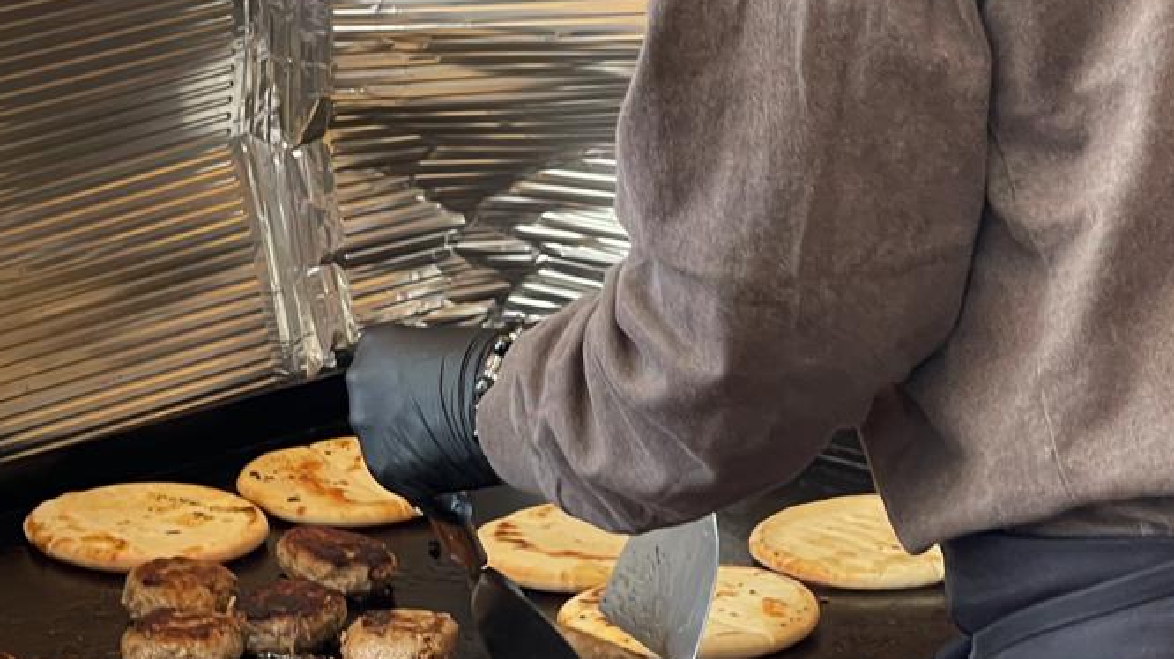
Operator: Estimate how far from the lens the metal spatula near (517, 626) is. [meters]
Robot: 2.14
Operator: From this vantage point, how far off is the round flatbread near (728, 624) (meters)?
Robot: 2.22
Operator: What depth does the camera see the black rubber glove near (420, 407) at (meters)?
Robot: 2.08
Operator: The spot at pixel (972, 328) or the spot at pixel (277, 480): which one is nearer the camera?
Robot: spot at pixel (972, 328)
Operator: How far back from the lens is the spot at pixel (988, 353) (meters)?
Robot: 1.72
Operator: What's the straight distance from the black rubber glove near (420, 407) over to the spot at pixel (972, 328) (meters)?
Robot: 0.45
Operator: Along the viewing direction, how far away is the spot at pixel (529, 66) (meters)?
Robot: 2.59
